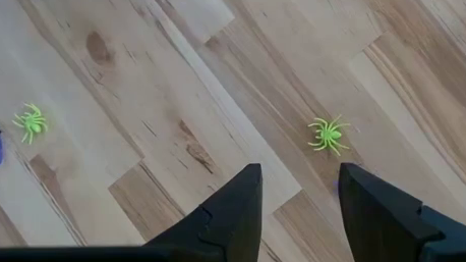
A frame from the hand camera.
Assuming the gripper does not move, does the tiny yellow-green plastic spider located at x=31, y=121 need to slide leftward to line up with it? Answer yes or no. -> no
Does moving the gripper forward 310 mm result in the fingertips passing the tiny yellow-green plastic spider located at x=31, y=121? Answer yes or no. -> yes
